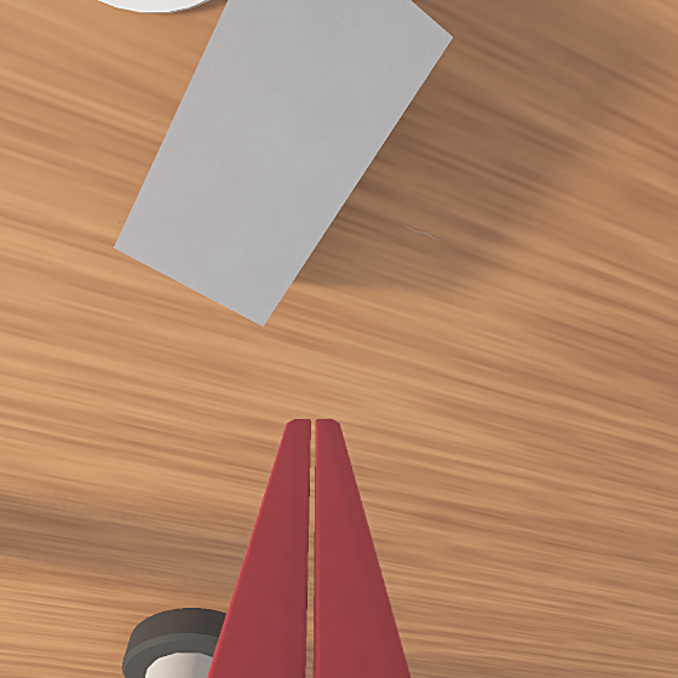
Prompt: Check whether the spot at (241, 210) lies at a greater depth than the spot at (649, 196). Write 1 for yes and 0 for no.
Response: 0

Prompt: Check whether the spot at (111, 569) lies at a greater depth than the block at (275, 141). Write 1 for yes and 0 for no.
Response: 1

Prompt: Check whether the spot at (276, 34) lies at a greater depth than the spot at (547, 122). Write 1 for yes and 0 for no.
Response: 0

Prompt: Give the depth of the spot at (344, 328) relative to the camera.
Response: 22.7 cm

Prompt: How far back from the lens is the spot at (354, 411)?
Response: 25.2 cm

